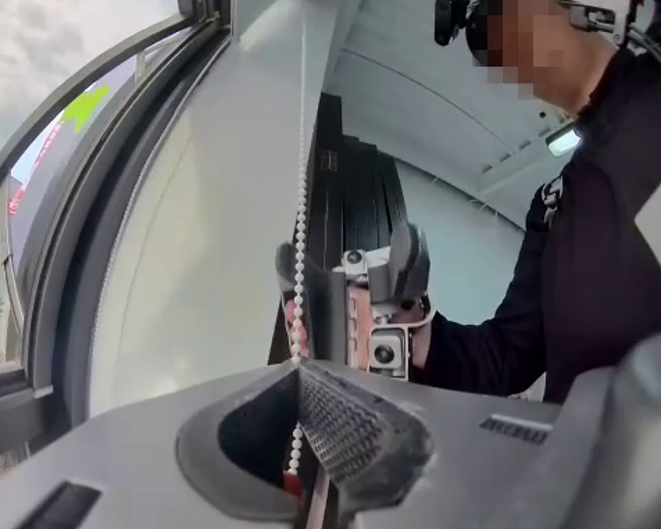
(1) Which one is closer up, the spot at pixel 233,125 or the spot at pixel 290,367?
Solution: the spot at pixel 290,367
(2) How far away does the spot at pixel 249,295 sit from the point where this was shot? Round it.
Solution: around 10 inches
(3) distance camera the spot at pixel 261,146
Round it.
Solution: around 12 inches
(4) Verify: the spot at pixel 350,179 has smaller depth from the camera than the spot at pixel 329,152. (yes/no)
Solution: no
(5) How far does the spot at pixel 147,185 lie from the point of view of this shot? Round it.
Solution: around 9 inches
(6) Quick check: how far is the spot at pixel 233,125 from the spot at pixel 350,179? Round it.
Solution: around 13 inches
